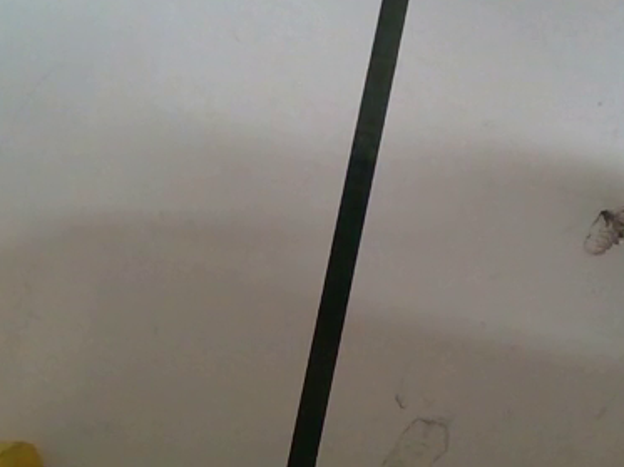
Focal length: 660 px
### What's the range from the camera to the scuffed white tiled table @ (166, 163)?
99 millimetres or so.

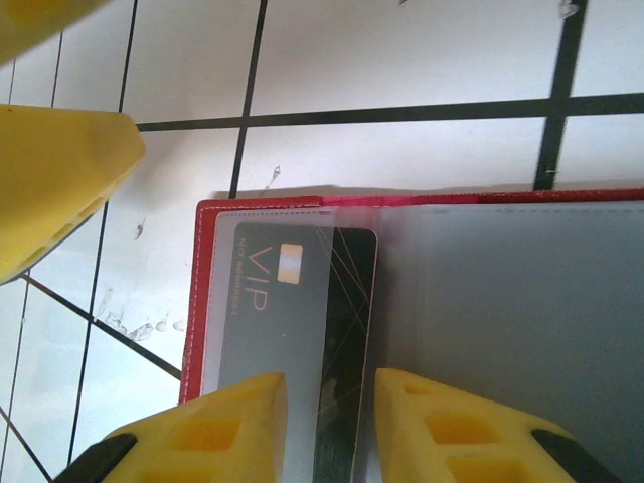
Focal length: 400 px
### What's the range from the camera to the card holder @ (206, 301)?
140 millimetres or so.

